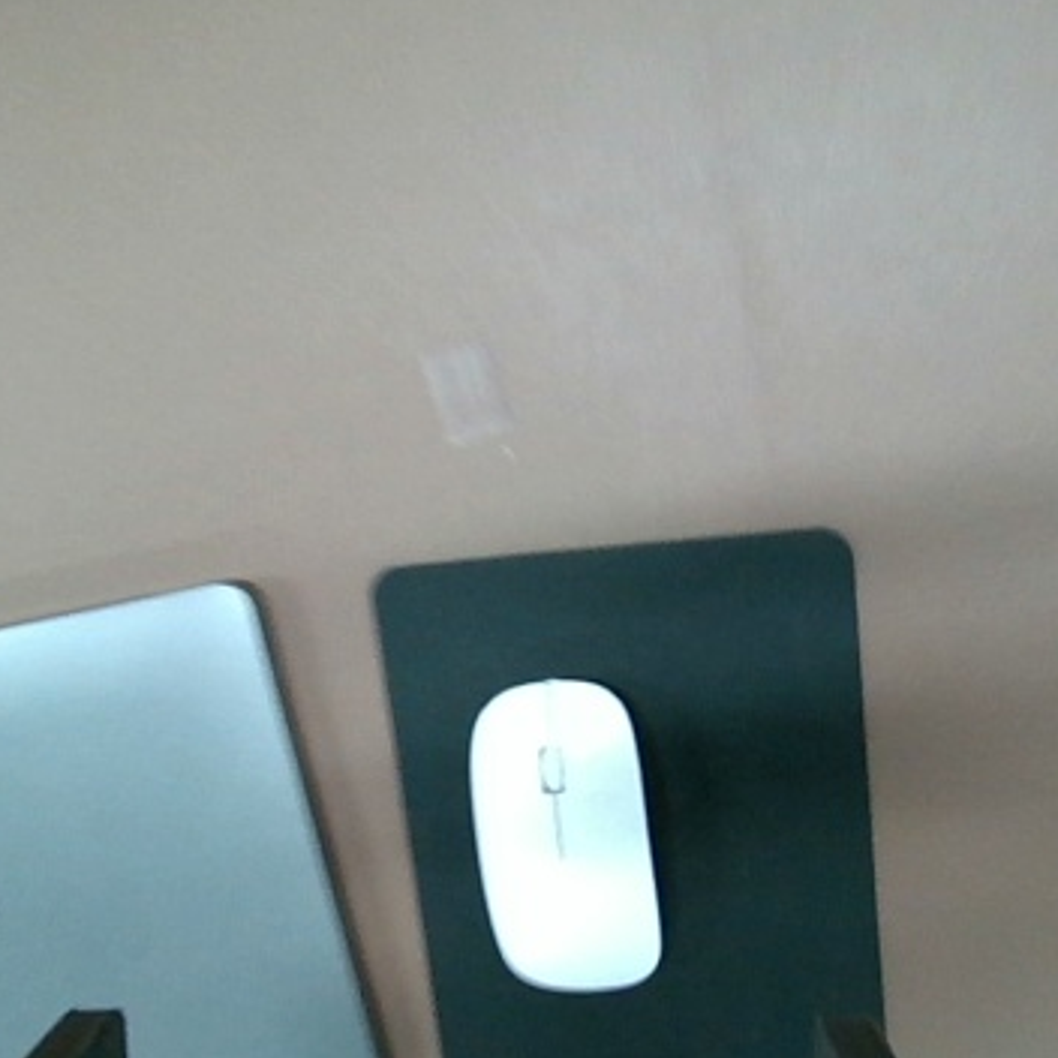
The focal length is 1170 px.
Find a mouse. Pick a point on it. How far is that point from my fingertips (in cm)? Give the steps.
Where the fingertips would meet: pixel (474, 1042), depth ≈ 16.4 cm
Mouse: pixel (569, 831), depth ≈ 39.8 cm
Ahead = object depth - fingertip depth = 39.8 - 16.4 = 23.4 cm
Right of the fingertips ≈ 1.8 cm
Down from the fingertips ≈ 1.6 cm
Distance = sqrt(ahead^2 + right^2 + down^2) = sqrt(23.4^2 + 1.8^2 + 1.6^2) = 23.5 cm
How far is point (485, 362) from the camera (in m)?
0.383
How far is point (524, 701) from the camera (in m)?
0.400
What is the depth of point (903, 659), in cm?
38.2
